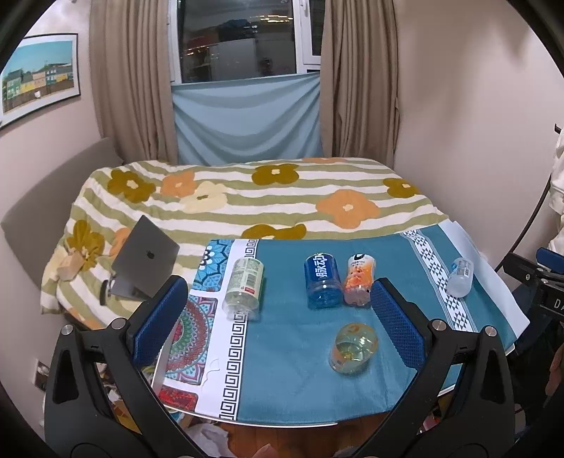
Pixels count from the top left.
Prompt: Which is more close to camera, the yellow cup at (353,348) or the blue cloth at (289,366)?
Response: The yellow cup, I think.

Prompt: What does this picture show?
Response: A robot gripper's view of a blue table with several small containers on it, in front of a bed and a curtained window.

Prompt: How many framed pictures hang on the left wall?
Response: One

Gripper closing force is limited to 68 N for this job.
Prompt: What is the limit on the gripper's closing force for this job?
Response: The gripper's closing force is limited to 68 N.

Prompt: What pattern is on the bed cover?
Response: Wavy stripes and large flowers

